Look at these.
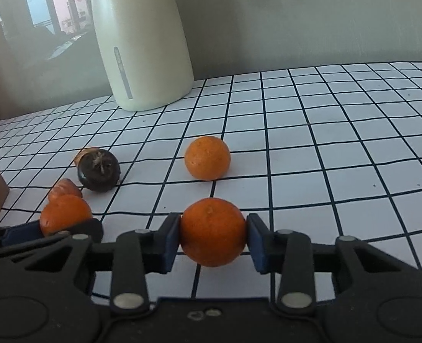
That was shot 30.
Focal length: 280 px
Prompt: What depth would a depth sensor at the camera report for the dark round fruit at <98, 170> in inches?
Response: Estimated at 9.8 inches.

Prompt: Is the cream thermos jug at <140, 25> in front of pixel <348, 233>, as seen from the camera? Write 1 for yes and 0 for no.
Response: 0

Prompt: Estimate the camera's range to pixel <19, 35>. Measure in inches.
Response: Maybe 19.2 inches.

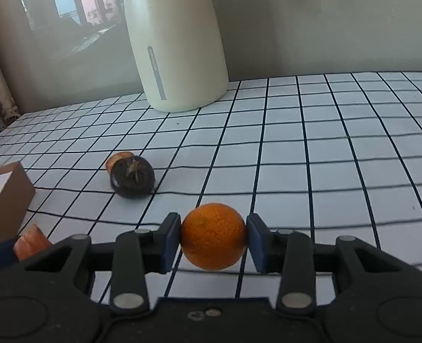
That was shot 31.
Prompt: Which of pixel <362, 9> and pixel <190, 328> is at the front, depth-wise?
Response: It's pixel <190, 328>.

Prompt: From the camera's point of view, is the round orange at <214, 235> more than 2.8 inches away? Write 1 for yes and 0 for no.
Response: 1

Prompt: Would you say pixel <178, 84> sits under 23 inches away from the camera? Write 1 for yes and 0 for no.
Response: 1

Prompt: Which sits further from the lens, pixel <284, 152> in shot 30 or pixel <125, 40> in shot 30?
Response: Pixel <125, 40> in shot 30 is the more distant one.

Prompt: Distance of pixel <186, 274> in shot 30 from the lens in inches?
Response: 6.8 inches from the camera.

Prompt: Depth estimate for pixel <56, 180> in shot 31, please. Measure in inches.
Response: The camera is 12.6 inches from pixel <56, 180> in shot 31.

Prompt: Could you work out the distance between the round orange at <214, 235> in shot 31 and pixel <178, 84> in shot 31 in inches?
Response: It comes to 11.5 inches.

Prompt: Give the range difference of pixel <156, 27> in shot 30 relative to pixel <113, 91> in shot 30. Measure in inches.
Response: -2.6 inches.

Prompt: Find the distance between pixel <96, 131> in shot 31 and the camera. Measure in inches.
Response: Close to 16.4 inches.

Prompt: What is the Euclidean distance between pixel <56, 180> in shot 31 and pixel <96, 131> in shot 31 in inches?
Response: Estimated: 4.8 inches.

